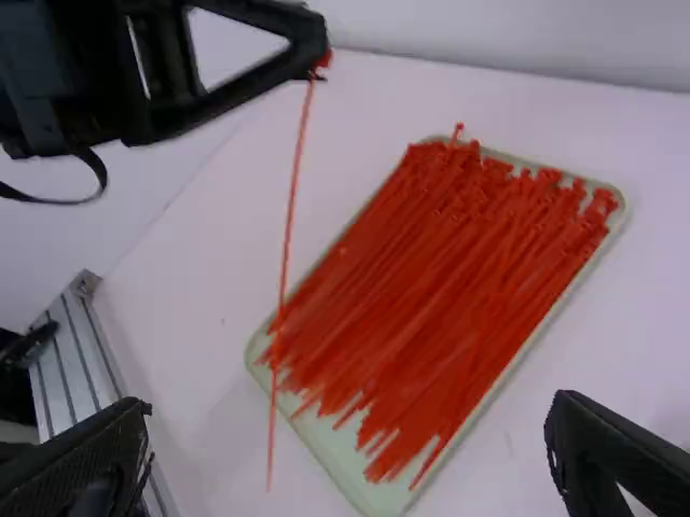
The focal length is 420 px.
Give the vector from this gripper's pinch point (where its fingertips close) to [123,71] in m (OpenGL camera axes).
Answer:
(-0.082, 0.105, -0.058)

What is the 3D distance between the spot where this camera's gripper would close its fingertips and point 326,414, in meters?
0.35

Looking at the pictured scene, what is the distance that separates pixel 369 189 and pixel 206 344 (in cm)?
29.9

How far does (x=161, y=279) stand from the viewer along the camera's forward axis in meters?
0.69

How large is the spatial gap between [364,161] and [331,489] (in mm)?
412

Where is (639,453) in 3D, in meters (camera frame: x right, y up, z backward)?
(0.046, -0.030, -0.066)

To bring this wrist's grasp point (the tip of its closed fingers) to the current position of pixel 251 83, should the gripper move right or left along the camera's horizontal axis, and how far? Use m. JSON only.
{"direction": "left", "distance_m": 0.038}

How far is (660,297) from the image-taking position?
1.100ft

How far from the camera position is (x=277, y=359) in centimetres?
48.7

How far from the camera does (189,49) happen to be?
0.17m

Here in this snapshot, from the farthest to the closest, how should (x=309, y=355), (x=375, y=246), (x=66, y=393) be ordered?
(x=66, y=393) > (x=375, y=246) > (x=309, y=355)

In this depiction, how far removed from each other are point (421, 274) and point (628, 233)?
19.1 centimetres

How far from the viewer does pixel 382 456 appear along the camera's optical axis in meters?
0.38

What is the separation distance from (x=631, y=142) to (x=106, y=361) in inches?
28.42

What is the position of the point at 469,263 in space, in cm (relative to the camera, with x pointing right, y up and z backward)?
(12.3, 0.0, -42.1)

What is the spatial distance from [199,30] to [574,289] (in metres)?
0.71

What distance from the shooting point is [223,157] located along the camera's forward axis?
2.614ft

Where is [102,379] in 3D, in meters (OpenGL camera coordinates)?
(-0.335, -0.160, -0.577)

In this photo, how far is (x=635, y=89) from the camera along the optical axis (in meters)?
0.44

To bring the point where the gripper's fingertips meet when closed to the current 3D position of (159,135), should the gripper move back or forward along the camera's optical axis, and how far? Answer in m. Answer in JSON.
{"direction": "forward", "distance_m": 0.070}

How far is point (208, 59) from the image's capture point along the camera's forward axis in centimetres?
74.7

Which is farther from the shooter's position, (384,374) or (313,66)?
(384,374)

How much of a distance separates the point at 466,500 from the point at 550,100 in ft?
1.43

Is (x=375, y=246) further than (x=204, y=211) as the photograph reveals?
No

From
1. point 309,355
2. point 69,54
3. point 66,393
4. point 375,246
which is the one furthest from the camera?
point 66,393

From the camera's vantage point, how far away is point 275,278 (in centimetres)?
56.2
